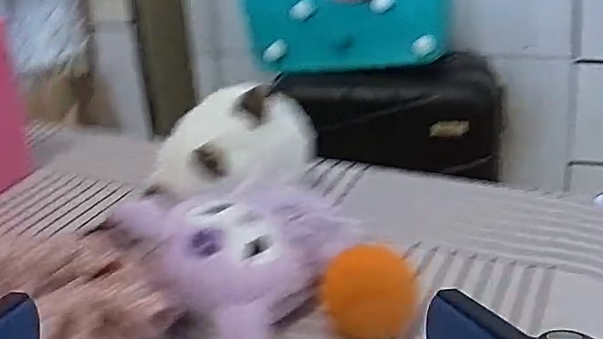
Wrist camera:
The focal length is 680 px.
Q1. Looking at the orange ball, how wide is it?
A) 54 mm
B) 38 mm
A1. B

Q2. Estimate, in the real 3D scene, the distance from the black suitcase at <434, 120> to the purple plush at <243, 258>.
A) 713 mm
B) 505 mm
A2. A

